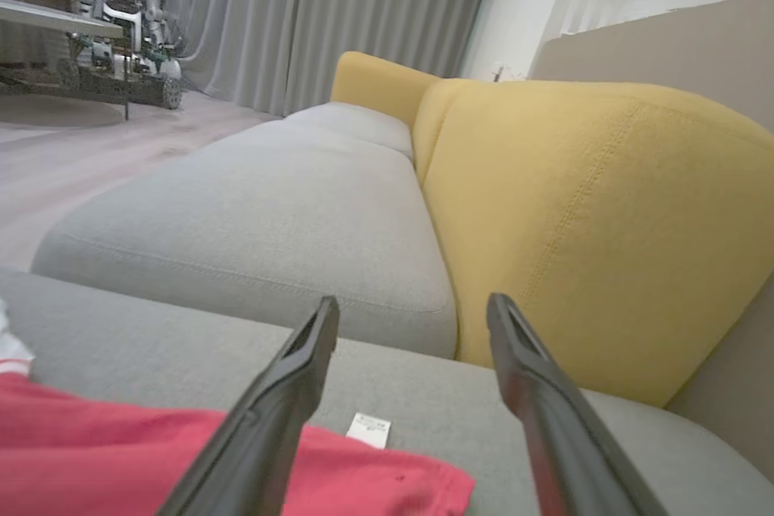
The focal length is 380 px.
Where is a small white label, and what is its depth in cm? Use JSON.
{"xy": [370, 429], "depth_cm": 25.0}
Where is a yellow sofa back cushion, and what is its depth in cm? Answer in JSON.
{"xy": [587, 221], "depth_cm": 40.1}
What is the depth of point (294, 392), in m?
0.075
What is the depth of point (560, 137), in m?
0.451
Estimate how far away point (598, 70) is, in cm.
100.9
